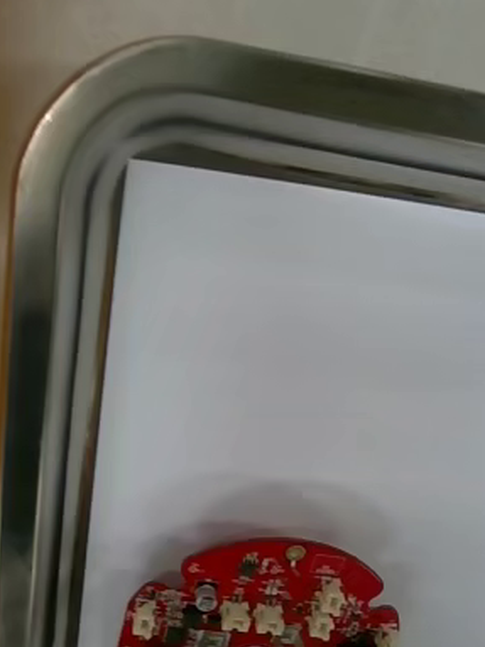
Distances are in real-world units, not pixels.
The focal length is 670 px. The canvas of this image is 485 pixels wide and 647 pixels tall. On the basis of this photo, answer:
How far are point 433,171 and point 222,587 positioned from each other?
5.26 inches

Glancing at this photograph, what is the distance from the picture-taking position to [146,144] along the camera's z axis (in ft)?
0.56

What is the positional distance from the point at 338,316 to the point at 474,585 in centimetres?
11.3

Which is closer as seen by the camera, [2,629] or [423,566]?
[2,629]

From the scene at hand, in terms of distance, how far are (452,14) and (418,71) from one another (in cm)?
1.7

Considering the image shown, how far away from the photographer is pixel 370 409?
0.21 m

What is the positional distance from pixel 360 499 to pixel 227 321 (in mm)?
75

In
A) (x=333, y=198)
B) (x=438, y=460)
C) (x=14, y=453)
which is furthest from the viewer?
(x=438, y=460)

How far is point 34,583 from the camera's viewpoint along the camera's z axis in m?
0.17

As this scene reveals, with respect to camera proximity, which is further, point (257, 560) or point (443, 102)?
point (257, 560)

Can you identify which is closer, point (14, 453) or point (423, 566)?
point (14, 453)

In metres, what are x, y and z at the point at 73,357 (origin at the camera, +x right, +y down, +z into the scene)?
(-0.044, 0.009, 0.170)

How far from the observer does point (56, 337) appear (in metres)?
0.16

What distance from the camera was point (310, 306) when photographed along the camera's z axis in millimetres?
196

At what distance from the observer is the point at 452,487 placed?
0.22 metres

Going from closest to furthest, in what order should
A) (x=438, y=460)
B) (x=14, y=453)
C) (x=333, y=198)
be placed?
(x=14, y=453)
(x=333, y=198)
(x=438, y=460)

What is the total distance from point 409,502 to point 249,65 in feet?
0.47

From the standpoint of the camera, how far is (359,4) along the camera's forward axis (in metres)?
0.18

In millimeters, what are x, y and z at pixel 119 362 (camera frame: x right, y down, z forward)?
(-35, 11, 188)

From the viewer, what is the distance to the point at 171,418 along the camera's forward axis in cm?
19.4

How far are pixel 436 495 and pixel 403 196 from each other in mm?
98

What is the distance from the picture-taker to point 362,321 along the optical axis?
7.90 inches

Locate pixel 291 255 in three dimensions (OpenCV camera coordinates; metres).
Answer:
(0.014, -0.019, 0.192)
